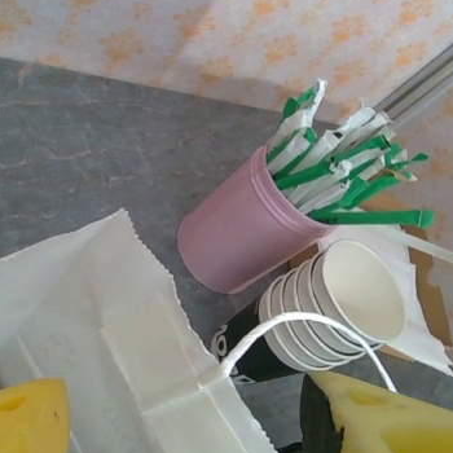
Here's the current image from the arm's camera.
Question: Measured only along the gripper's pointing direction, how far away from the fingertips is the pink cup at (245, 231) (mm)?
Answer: approximately 356 mm

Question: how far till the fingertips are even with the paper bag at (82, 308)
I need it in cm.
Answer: approximately 12 cm

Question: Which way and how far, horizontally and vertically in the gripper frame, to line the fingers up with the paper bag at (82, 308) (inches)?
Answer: left 2 in, down 3 in

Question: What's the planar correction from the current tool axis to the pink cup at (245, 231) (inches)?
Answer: right 2 in, down 6 in

